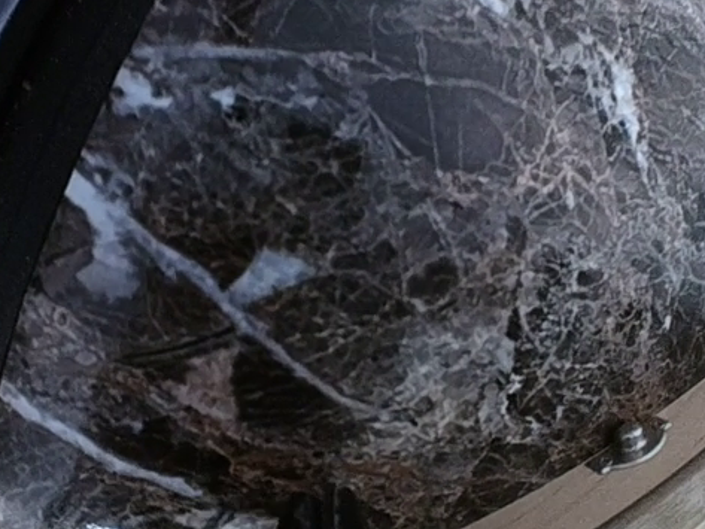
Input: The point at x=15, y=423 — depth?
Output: 8.3 cm
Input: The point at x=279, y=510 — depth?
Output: 9.9 cm
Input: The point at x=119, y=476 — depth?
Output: 8.9 cm
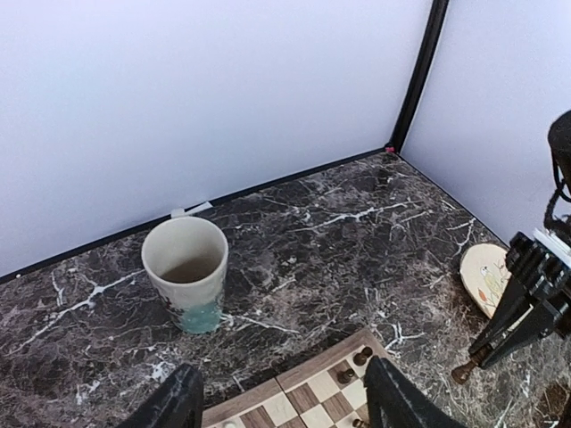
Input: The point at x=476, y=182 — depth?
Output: 66.8 cm
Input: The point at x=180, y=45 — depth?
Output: 36.2 cm
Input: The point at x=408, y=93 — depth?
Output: 73.0 cm
